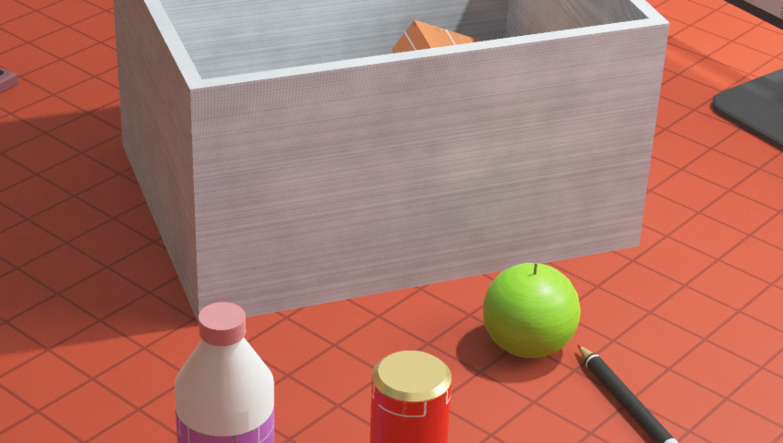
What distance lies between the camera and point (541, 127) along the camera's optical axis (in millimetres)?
1365

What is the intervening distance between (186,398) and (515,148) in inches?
16.29

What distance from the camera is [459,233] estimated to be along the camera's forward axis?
1.395m

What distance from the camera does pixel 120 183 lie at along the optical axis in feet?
5.026

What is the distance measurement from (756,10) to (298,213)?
0.618 m

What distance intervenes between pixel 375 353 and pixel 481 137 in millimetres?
195

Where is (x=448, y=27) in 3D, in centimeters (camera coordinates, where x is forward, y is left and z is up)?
(162.8, -5.6, 19.1)

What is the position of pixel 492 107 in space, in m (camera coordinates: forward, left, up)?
(1.337, -0.082, 0.092)

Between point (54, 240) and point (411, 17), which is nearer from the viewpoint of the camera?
point (54, 240)

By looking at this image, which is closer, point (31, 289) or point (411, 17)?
point (31, 289)

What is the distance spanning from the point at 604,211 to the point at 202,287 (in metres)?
0.357

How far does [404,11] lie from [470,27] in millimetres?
75

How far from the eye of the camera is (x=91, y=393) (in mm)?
1278

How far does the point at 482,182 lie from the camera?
1374 mm

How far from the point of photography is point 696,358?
1339mm

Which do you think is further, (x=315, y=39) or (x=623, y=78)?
(x=315, y=39)

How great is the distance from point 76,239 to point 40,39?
15.34 inches

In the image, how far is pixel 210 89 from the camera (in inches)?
48.79

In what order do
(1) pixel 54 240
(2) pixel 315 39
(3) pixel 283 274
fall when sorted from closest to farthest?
(3) pixel 283 274
(1) pixel 54 240
(2) pixel 315 39

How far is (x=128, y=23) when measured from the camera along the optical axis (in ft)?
4.737

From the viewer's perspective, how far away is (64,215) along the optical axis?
1484 mm

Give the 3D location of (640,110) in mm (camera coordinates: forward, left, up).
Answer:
(1390, -209, 93)

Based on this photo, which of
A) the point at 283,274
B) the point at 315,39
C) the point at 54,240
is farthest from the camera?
the point at 315,39
